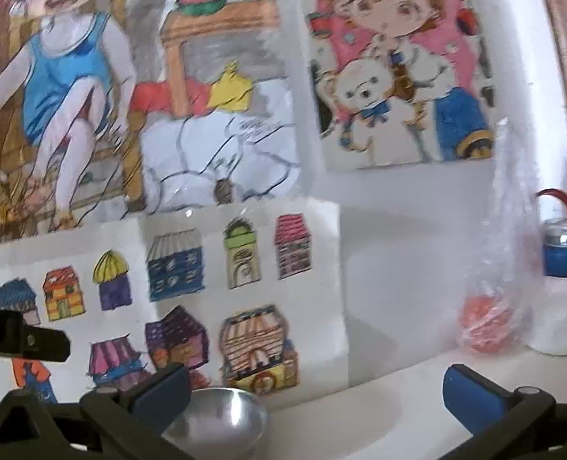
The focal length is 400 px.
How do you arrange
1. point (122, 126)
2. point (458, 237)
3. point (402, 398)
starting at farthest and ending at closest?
point (458, 237)
point (402, 398)
point (122, 126)

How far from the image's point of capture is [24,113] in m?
0.304

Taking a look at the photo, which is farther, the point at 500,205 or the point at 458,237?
the point at 458,237

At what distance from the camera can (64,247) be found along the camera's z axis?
33.1cm

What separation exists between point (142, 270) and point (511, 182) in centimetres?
38.2

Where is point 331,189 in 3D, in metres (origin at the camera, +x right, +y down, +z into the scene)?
(0.050, -0.042, 0.403)

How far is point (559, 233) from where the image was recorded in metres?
0.372

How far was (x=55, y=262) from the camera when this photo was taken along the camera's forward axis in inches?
12.96

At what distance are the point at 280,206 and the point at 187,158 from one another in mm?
102

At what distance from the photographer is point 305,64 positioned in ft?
1.254

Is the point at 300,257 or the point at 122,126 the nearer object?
the point at 122,126

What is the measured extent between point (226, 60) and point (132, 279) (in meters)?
0.228

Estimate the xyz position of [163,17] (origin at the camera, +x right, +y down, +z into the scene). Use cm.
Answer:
(-12.1, -21.1, 33.5)

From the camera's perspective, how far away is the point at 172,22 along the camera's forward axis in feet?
1.109

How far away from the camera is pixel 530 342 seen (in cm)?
39.7

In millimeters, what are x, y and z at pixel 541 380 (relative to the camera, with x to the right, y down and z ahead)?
(283, 161, 340)

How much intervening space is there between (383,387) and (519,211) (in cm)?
24.6

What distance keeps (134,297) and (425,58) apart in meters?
0.419

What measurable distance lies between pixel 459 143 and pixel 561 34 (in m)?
0.235

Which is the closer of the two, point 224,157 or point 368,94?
point 224,157

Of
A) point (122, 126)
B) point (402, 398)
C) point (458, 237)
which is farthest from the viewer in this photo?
point (458, 237)

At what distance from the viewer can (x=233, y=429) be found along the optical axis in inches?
12.97

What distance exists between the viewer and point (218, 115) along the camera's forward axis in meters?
0.363
